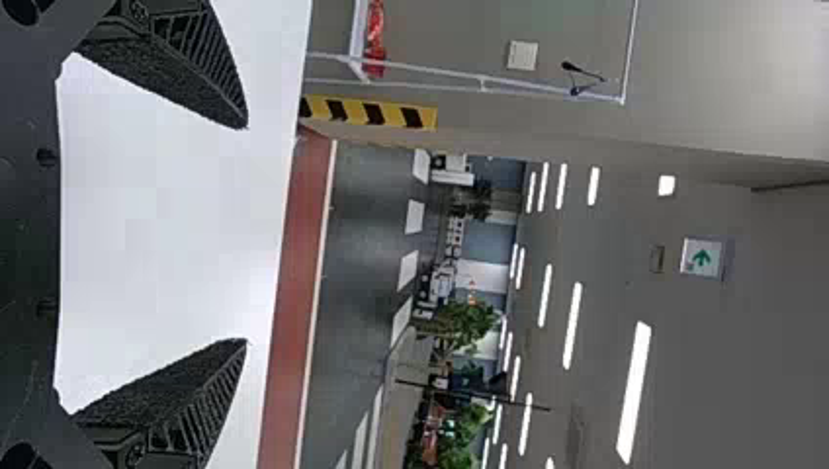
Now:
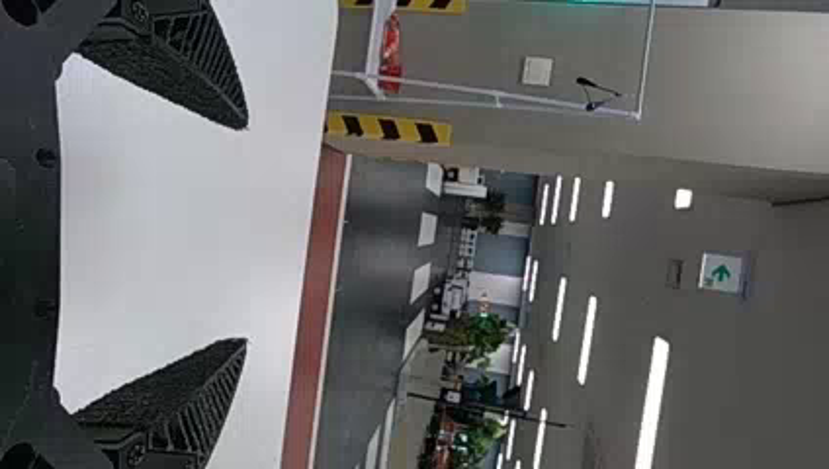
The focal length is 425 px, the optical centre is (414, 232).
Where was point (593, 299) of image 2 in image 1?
[578, 286]
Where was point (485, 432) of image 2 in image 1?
[473, 417]
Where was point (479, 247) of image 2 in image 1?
[467, 235]
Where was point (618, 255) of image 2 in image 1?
[603, 241]
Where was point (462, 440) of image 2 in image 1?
[449, 425]
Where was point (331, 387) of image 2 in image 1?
[318, 375]
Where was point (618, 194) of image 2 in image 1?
[604, 181]
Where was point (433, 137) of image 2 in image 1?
[418, 122]
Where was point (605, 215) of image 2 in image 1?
[590, 202]
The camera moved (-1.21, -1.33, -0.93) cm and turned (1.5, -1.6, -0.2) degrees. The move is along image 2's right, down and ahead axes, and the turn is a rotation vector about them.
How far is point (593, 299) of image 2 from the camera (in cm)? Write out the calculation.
Same point in image 1: (578, 286)
Lens distortion: small
With the camera's turn undone = (578, 286) rotated by (-1.5, 1.6, 0.2) degrees = (592, 299)
Parallax in x = 592 - 593 = -1 px, too small to triangulate
Depth ~ 607.7 cm
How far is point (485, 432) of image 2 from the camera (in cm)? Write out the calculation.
Same point in image 1: (473, 417)
Lens distortion: small
With the camera's turn undone = (473, 417) rotated by (-1.5, 1.6, 0.2) degrees = (485, 431)
Parallax in y = 431 - 432 = -1 px, too small to triangulate
Depth ~ 1158.1 cm
